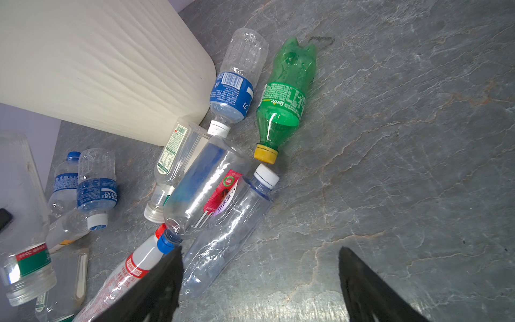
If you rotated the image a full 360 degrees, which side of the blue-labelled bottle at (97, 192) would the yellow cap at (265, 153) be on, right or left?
Right
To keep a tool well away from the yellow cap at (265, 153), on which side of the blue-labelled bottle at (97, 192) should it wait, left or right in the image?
Left
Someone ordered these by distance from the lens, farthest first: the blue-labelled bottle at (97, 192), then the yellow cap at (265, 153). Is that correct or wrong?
Correct
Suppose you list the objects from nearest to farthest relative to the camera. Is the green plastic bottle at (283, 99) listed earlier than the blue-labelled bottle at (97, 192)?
Yes
